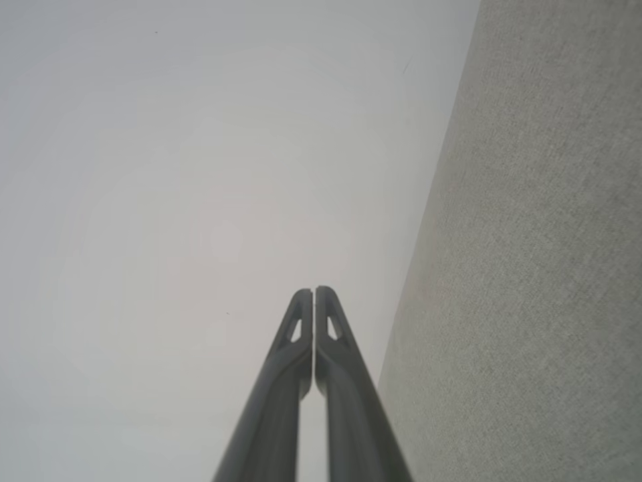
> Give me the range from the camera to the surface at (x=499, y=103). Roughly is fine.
I'd estimate 238 mm.
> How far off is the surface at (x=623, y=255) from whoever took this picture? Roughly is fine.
Looks like 138 mm.
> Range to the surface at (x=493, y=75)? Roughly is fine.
I'd estimate 250 mm.
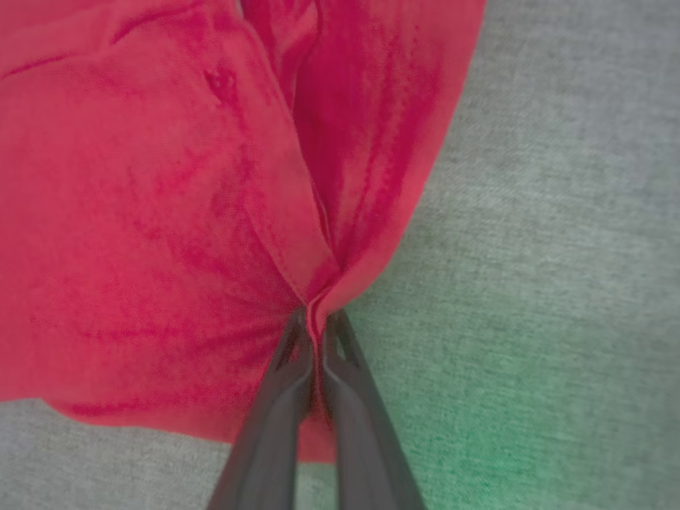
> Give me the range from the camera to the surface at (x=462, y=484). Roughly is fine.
I'd estimate 93 mm.
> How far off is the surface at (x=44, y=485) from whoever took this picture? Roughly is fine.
Looks like 106 mm.
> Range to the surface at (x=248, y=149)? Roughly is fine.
I'd estimate 89 mm.
